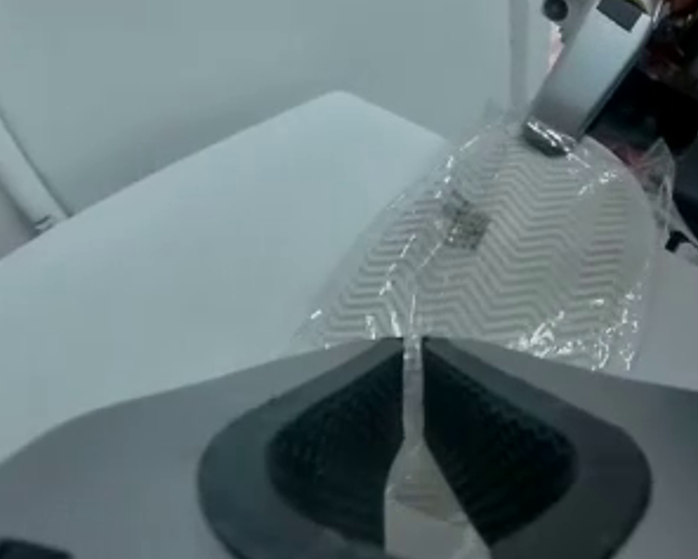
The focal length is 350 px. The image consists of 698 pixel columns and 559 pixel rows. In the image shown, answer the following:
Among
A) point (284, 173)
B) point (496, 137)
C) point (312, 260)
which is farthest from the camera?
point (284, 173)

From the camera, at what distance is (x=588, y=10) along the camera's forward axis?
9.9 centimetres

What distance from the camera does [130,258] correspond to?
0.305 m

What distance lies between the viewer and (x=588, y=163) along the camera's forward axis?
0.129 m

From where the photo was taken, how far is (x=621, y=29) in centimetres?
9.5

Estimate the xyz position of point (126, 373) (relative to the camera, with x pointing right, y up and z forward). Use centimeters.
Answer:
(-14.4, -6.7, 22.7)

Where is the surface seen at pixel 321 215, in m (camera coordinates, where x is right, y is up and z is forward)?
(-0.022, 0.050, 0.281)

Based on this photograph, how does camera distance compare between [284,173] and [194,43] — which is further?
[194,43]

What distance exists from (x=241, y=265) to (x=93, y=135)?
1.077ft

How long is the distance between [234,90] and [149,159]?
5.95 inches

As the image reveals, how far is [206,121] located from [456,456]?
1.627 feet

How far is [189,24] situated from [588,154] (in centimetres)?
46.9

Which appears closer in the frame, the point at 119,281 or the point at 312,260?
the point at 312,260

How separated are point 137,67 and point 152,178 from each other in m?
0.144

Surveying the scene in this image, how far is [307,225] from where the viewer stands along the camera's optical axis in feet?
0.911

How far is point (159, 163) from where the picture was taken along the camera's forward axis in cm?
46.0

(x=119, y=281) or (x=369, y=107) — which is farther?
(x=369, y=107)

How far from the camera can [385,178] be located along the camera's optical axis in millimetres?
294

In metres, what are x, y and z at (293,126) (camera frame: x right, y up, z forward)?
(-0.071, 0.178, 0.397)

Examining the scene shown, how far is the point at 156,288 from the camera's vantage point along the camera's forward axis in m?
0.271

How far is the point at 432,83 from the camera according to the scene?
57.8cm

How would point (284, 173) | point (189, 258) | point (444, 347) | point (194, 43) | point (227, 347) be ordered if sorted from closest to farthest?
1. point (444, 347)
2. point (227, 347)
3. point (189, 258)
4. point (284, 173)
5. point (194, 43)

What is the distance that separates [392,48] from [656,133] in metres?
0.489
